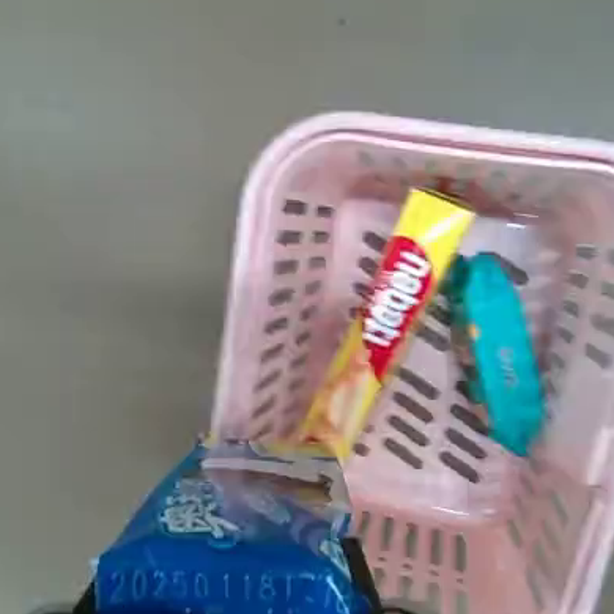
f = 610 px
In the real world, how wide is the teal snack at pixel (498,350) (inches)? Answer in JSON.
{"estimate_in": 1.5}
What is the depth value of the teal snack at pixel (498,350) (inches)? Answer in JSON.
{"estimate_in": 15.0}
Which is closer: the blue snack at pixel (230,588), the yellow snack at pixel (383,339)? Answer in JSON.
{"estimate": "blue snack"}
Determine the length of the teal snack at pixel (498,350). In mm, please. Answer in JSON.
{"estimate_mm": 132}
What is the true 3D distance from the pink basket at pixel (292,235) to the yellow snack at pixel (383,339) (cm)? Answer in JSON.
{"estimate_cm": 7.8}
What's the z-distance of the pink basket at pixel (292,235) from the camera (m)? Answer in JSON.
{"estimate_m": 0.333}
